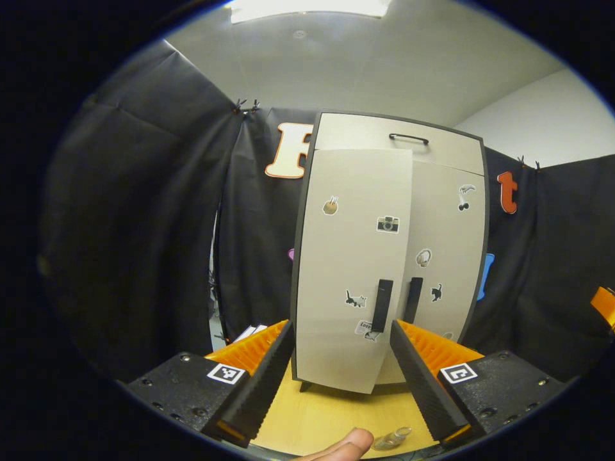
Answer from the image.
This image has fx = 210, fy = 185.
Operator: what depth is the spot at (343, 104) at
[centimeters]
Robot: About 217.4 cm.
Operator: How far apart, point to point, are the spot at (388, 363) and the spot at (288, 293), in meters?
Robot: It comes to 0.530 m.
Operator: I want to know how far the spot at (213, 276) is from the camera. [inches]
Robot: Its depth is about 33.4 in.
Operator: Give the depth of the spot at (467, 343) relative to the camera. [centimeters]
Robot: It's 71.6 cm away.
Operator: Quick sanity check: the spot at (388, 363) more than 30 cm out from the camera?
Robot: Yes.
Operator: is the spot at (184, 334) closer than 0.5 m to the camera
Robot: No.
